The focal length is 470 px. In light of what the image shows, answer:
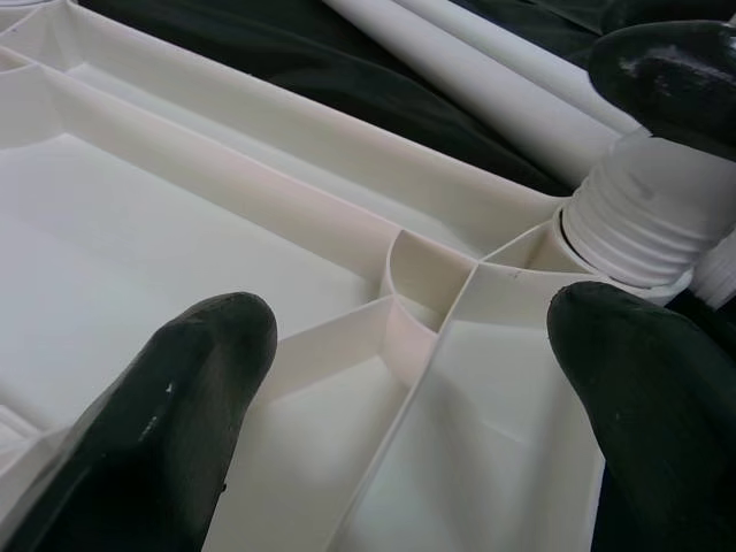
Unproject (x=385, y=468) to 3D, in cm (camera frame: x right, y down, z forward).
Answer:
(0.5, 5.6, 13.2)

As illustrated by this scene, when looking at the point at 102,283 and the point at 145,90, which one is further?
the point at 145,90

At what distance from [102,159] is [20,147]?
1.53 inches

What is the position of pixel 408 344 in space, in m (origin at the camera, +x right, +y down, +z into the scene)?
(0.014, 0.024, 0.154)

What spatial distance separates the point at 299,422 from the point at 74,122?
188 millimetres

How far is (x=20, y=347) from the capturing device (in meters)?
0.15

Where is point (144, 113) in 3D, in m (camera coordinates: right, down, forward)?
(-0.098, -0.070, 0.205)

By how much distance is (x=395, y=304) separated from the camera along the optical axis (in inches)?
6.20

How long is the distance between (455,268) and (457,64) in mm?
168

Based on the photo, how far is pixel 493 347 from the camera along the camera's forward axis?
0.538ft

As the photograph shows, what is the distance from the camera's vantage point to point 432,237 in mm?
207

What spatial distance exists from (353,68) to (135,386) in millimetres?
286

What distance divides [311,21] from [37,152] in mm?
215

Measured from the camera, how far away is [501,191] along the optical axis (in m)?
0.19

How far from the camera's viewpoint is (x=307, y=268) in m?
0.19

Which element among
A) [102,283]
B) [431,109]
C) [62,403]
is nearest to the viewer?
[62,403]

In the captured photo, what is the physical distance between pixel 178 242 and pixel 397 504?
13.3 cm

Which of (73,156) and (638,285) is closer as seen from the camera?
(638,285)

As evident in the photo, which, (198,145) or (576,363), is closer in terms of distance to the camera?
(576,363)

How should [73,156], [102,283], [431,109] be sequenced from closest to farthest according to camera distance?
[102,283] → [73,156] → [431,109]

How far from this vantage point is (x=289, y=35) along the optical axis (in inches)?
12.82

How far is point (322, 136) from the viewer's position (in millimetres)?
216

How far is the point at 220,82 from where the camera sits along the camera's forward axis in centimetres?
22.6
